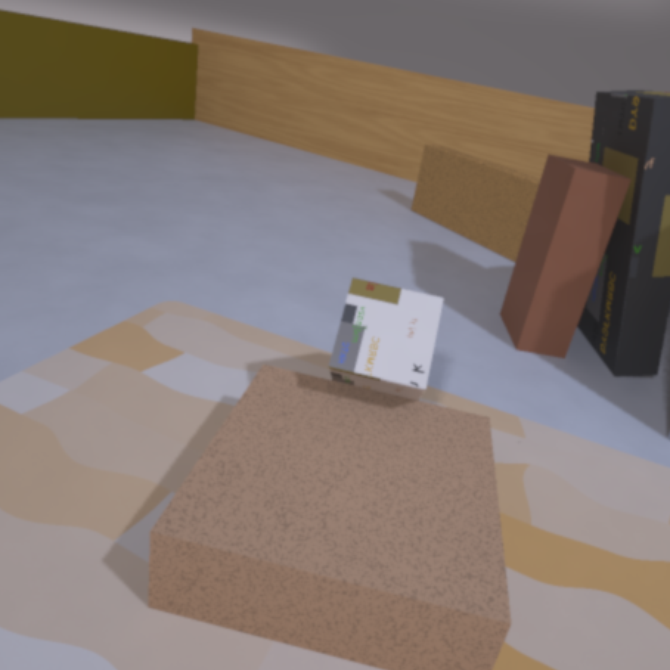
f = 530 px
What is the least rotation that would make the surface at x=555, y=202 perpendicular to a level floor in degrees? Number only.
1

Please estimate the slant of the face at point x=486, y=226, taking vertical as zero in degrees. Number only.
0

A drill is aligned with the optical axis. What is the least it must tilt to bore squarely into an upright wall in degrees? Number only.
28

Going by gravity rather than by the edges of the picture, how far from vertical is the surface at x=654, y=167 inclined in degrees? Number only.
0

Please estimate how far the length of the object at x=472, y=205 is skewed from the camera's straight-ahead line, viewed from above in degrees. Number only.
36

